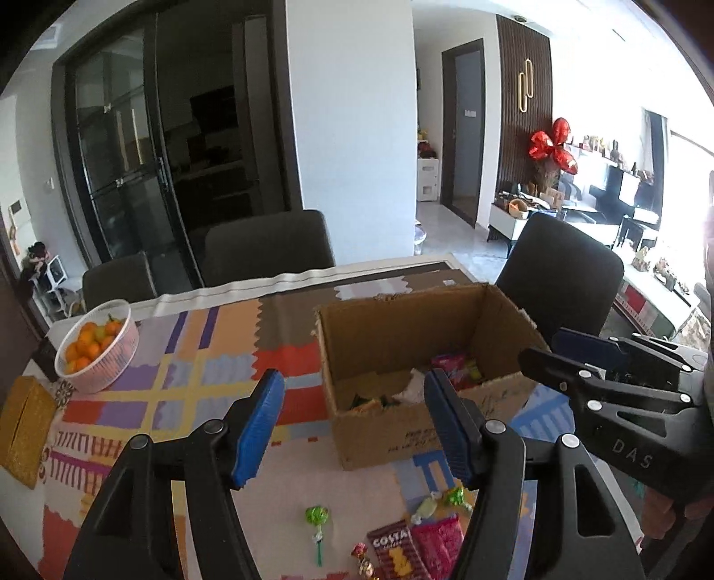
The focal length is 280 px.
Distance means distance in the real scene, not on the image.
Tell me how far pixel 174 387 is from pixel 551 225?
103.3cm

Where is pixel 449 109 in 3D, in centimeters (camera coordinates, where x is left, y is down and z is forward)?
(-119.3, -243.3, 265.0)

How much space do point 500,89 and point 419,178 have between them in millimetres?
1767

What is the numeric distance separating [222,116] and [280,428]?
3.58 m

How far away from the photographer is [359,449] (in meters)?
0.25

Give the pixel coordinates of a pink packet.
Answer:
(440, 542)

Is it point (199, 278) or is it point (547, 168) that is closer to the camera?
point (199, 278)

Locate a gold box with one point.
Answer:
(22,428)

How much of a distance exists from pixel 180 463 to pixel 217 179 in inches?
137.22

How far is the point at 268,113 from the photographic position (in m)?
1.10

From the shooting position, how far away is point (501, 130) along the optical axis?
5.927ft

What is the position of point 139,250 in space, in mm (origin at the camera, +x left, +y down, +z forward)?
(1404, -349, 1364)

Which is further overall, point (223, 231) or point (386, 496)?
point (223, 231)

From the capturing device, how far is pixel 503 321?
319 mm

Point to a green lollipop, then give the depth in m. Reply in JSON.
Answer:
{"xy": [317, 515], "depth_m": 0.231}

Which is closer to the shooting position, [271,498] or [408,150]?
[271,498]

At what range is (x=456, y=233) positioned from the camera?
265.6cm

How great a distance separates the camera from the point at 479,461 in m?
0.06

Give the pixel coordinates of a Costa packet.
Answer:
(395, 551)

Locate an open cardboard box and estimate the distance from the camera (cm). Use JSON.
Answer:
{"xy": [402, 437], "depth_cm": 24.7}

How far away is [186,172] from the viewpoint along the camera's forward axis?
278.6cm

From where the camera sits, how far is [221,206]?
115.87 inches
